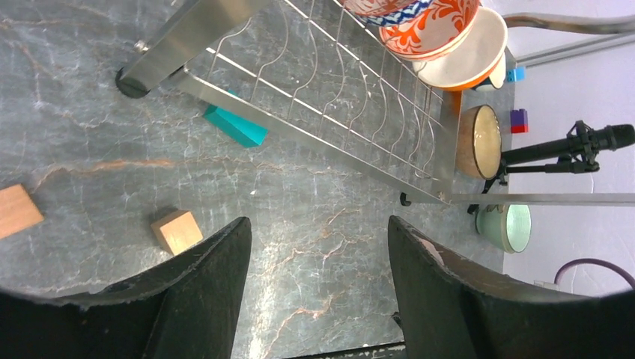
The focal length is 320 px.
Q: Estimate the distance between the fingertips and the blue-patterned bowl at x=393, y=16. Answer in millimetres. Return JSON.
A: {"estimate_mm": 252}
